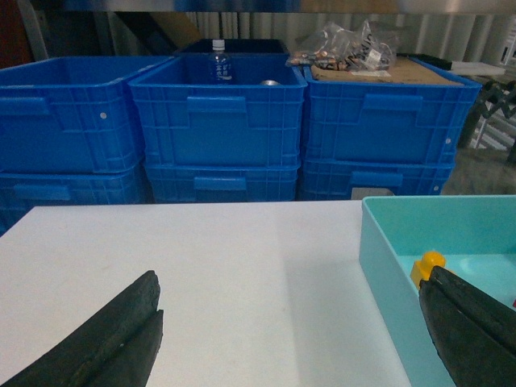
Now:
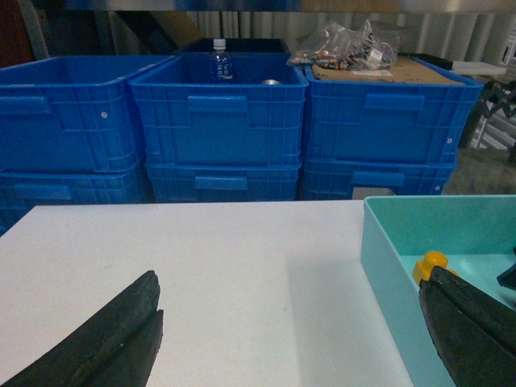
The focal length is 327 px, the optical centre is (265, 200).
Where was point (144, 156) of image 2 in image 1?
[143, 157]
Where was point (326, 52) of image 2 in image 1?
[324, 53]
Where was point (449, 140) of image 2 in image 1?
[448, 141]
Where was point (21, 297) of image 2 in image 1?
[20, 298]
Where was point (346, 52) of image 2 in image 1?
[345, 53]
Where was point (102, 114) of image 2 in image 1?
[101, 114]
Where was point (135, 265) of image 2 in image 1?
[134, 266]
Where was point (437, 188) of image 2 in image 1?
[436, 188]
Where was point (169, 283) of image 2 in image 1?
[168, 283]
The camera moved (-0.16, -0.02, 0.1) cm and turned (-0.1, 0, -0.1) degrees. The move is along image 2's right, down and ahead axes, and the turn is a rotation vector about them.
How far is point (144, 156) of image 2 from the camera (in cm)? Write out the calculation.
Match in image 1: (143, 157)
Lens distortion: small
Without the rotation = (143, 157) rotated by (0.1, 0, 0.1) degrees = (143, 156)
Disparity in x = 143 - 144 = -1 px, too small to triangulate
Estimated depth ≈ 65.5 cm
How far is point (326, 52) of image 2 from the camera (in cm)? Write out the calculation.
Match in image 1: (324, 53)
Lens distortion: small
Without the rotation = (324, 53) rotated by (0.1, 0, 0.1) degrees = (324, 52)
Disparity in x = 324 - 326 = -2 px, too small to triangulate
Estimated depth ≈ 76.9 cm
